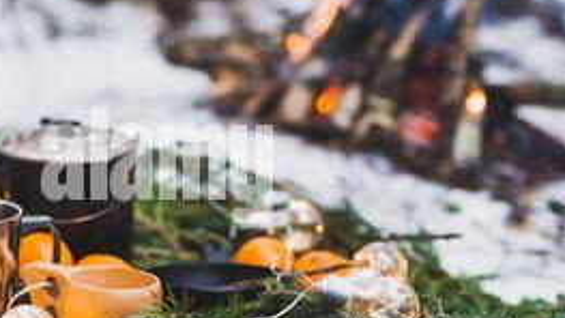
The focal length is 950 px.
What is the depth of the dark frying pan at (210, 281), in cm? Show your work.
Edge pixels: (158, 278), (274, 274)
True span ≈ 27.7 cm
Span in pixels = sqrt((274 - 158)^2 + (278 - 274)^2) = 116 px
Distance = focal length * true span / span in pixels = 950 * 27.7 / 116 = 226.9 cm
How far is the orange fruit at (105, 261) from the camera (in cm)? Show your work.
Edge pixels: (76, 262), (128, 262)
True span ≈ 12.3 cm
Span in pixels = 128 - 76 = 52 px
Distance = focal length * true span / span in pixels = 950 * 12.3 / 52 = 224.7 cm
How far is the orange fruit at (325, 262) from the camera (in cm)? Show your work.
Edge pixels: (298, 278), (349, 260)
True span ≈ 13.0 cm
Span in pixels = sqrt((349 - 298)^2 + (278 - 260)^2) = 54 px
Distance = focal length * true span / span in pixels = 950 * 13.0 / 54 = 228.7 cm
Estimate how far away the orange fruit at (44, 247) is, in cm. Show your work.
Edge pixels: (18, 254), (72, 253)
True span ≈ 12.6 cm
Span in pixels = sqrt((72 - 18)^2 + (254 - 253)^2) = 54 px
Distance = focal length * true span / span in pixels = 950 * 12.6 / 54 = 221.7 cm
